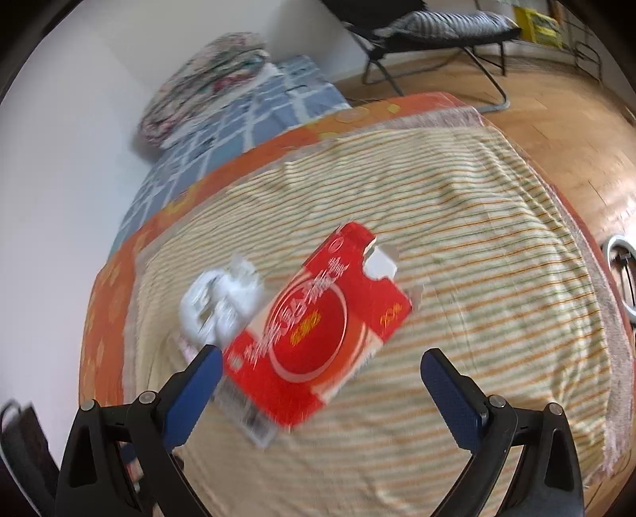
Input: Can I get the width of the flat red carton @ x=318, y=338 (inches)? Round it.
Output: The flat red carton @ x=318, y=338 is approximately 3 inches in width.
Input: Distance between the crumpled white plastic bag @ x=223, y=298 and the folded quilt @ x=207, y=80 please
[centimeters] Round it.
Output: The real-world distance between the crumpled white plastic bag @ x=223, y=298 and the folded quilt @ x=207, y=80 is approximately 114 centimeters.
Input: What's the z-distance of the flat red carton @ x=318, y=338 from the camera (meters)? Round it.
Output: From the lens, the flat red carton @ x=318, y=338 is about 0.16 meters away.
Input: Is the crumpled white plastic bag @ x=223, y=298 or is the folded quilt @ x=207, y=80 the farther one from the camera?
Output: Between the folded quilt @ x=207, y=80 and the crumpled white plastic bag @ x=223, y=298, the one that lies farther from the camera is the folded quilt.
